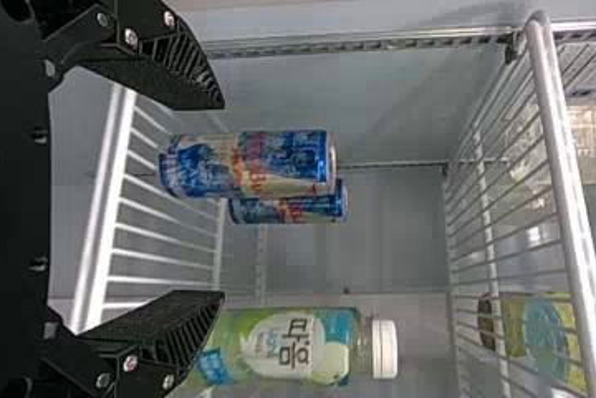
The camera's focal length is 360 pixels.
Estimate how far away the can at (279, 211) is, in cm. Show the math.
Actual span ≈ 13.4 cm
Edge pixels: (232, 220), (346, 199)
Span in the image = sqrt((346 - 232)^2 + (220 - 199)^2) = 116 px
Depth = focal length * actual span / span in the image = 360 * 13.4 / 116 = 41.6 cm
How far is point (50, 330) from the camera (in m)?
0.09
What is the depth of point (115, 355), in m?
0.11
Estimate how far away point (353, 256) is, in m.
0.56
